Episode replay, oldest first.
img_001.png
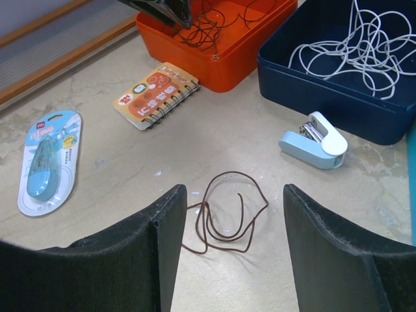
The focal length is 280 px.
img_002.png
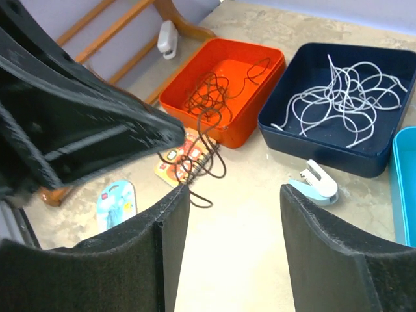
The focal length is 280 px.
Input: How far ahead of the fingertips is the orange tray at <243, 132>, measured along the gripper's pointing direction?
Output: ~10 inches
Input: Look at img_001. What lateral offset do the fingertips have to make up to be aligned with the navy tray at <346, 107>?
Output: Right by 5 inches
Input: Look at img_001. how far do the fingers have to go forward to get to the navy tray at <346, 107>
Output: ~6 inches
